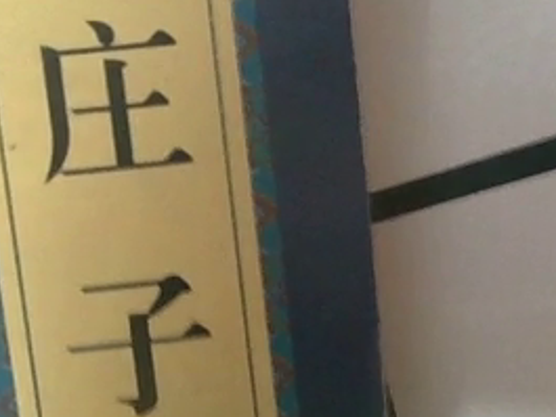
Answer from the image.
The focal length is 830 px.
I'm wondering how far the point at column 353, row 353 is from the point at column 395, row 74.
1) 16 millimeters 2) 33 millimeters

2) 33 millimeters

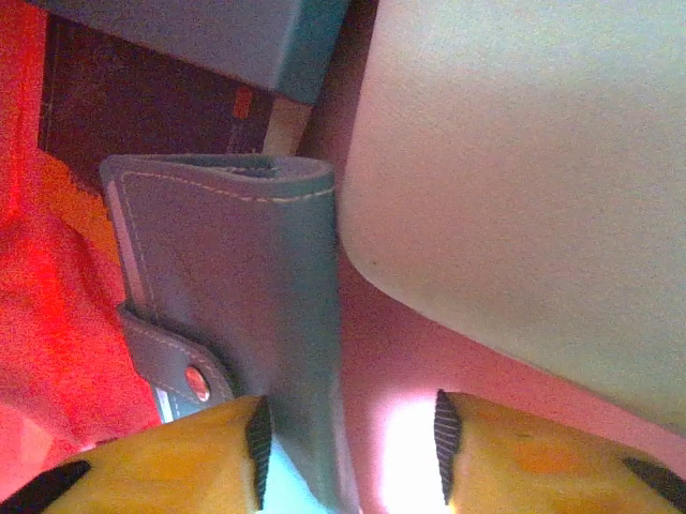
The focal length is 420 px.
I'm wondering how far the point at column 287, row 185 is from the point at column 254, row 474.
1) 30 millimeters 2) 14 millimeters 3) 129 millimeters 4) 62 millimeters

4) 62 millimeters

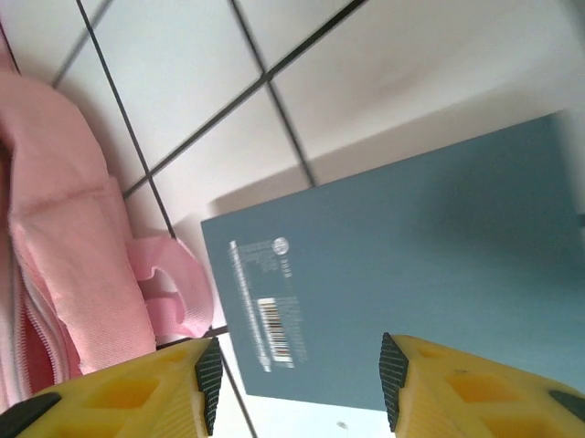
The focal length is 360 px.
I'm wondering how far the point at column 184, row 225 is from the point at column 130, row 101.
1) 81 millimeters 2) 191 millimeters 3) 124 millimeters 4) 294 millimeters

1) 81 millimeters

